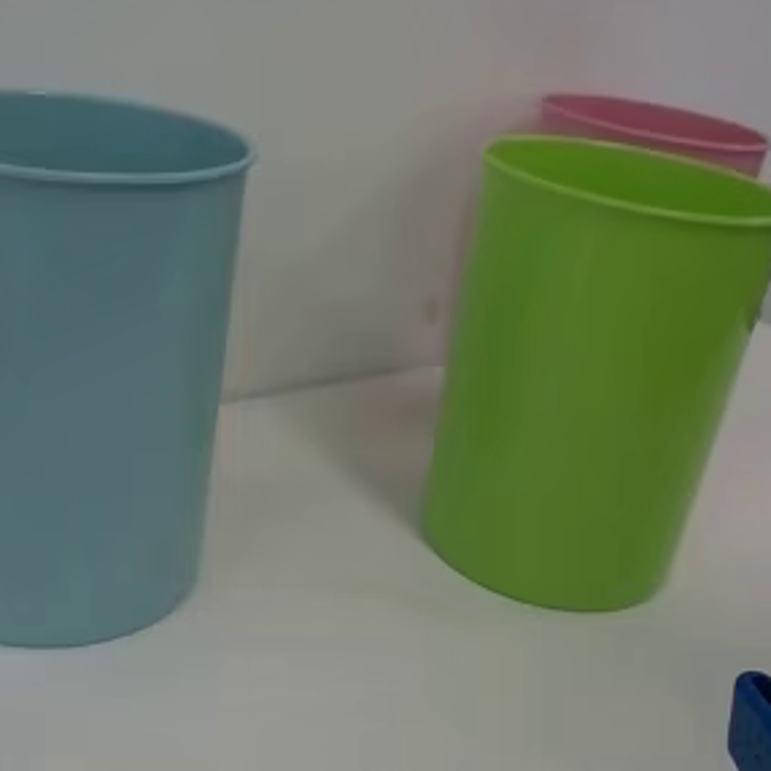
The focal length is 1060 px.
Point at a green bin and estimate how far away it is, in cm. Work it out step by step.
Location: (602, 370)
Edges: (453, 329), (730, 383)
Apparent size = sqrt((730 - 453)**2 + (383 - 329)**2) = 282 px
Real size ~ 14.6 cm
Distance from the camera = focal length * real size / apparent size = 1060 * 14.6 / 282 = 54.9 cm
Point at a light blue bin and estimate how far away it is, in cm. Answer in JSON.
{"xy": [52, 370], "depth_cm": 42.9}
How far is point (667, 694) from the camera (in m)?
0.52
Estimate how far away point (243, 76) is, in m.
0.65
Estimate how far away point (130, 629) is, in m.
0.51
